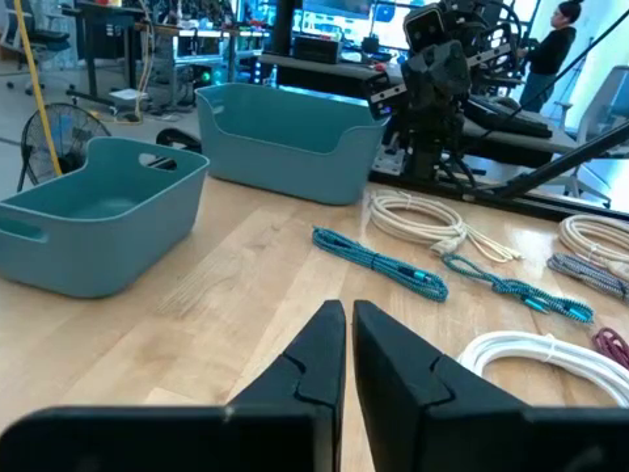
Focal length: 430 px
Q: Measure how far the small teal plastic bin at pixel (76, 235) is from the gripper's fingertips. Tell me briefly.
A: Close to 26.7 centimeters.
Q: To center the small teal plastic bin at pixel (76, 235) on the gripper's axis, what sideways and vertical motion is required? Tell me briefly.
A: It's 17.8 centimeters to the left and 4.6 centimeters down.
